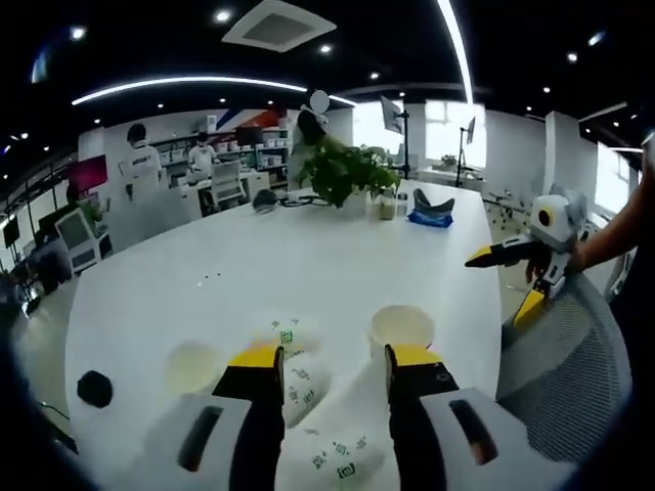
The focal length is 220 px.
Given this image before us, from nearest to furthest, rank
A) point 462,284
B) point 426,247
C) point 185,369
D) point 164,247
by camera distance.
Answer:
point 185,369, point 462,284, point 426,247, point 164,247

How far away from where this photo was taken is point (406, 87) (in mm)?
3800

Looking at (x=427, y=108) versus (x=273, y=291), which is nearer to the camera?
(x=273, y=291)

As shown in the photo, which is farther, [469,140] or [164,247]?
[469,140]

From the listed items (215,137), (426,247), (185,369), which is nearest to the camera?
(185,369)

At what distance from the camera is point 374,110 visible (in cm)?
507.0

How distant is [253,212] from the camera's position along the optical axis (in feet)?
3.251

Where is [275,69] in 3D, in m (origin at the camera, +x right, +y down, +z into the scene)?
(-1.117, -3.459, 3.102)

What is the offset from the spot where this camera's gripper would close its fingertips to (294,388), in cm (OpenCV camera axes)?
(-3.5, 9.0, 5.3)

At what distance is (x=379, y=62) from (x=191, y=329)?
4.907 metres

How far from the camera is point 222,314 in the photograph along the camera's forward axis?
0.357m

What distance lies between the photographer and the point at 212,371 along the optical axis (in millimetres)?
163

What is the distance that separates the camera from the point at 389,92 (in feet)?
14.637

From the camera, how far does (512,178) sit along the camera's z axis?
354.1 centimetres

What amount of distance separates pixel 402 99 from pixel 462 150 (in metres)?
3.301

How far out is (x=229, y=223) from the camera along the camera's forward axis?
855 millimetres

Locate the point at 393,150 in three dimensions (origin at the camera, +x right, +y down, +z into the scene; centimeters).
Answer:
(152.3, -236.3, 492.1)

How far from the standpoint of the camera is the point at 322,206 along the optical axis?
3.356 feet

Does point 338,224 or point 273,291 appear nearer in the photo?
point 273,291

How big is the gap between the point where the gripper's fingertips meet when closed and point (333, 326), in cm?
23.0

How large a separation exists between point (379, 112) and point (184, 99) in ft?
16.185

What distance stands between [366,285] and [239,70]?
4.366 metres

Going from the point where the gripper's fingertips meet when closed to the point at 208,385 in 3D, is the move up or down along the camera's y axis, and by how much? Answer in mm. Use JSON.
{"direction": "down", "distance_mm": 80}

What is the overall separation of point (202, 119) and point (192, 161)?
1587mm

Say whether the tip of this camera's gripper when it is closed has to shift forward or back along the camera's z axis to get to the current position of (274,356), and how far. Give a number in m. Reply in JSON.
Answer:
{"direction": "back", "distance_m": 0.034}

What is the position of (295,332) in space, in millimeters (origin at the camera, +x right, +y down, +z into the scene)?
(-47, 109, 252)

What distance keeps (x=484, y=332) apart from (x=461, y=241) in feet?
1.329
